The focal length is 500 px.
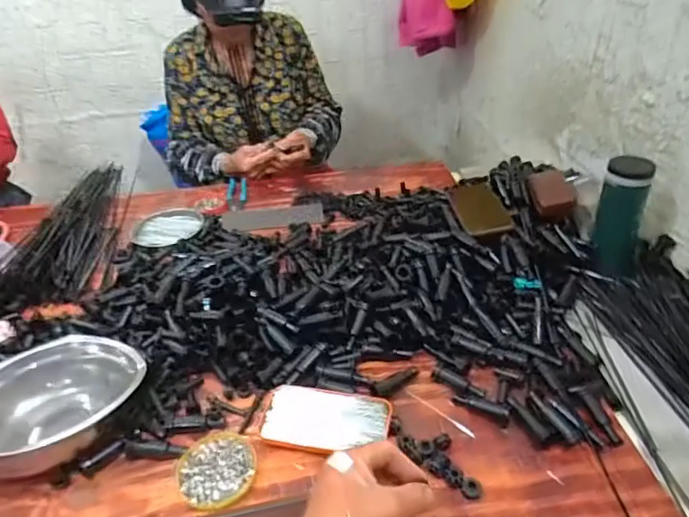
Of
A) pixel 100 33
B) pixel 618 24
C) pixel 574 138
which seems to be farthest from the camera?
pixel 100 33

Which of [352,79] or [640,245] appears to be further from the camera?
[352,79]

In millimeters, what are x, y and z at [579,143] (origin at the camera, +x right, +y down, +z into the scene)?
(472, -231, 1006)

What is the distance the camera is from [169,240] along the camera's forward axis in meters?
0.93

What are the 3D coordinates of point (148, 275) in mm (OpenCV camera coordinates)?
(-327, 28, 834)

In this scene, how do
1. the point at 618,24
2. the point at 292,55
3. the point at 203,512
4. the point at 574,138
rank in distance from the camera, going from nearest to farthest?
the point at 203,512 < the point at 618,24 < the point at 574,138 < the point at 292,55

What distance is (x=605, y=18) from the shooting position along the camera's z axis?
2.868 ft

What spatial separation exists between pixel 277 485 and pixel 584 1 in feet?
3.20

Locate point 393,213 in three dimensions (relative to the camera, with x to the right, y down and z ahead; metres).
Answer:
(0.094, -0.088, 0.965)

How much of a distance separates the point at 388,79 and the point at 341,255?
1.28 metres

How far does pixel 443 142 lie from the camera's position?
2009mm

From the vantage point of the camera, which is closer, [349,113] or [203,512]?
[203,512]

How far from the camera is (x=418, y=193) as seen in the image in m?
1.01

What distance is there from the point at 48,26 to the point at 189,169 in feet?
2.86

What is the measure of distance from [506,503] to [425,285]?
0.32m

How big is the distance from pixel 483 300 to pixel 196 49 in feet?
3.25

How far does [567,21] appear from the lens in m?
1.00

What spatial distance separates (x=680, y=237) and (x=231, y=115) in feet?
3.38

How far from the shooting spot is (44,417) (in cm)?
62.2

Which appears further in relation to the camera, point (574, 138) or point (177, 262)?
point (574, 138)

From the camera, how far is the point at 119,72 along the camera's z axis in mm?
1787

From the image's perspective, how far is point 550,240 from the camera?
807 millimetres

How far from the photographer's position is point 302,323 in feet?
2.23
